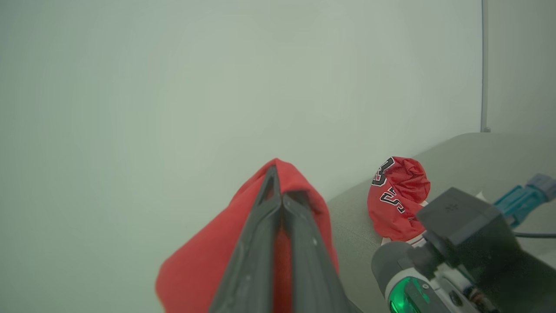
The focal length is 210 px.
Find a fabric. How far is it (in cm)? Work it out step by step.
Location: (400, 185)
Endpoints: (368, 194), (422, 202)
Size in pixels = √((422 − 368)² + (202 − 194)²) = 55 px
Real size ≈ 13.2 cm
Depth = focal length × real size ÷ size in pixels = 210 × 13.2 ÷ 55 = 50.4 cm
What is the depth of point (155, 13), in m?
0.451
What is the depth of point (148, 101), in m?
0.489
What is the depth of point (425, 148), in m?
1.096
